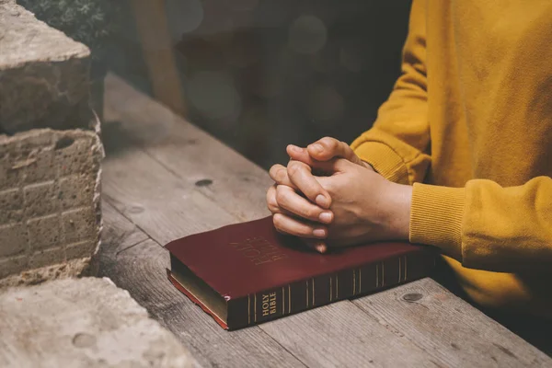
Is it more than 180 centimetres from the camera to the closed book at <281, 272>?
Nope.
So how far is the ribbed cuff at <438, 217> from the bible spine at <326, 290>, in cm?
11.8 centimetres.
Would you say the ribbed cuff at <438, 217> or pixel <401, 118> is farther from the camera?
Pixel <401, 118>.
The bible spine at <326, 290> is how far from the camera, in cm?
88.8 centimetres.
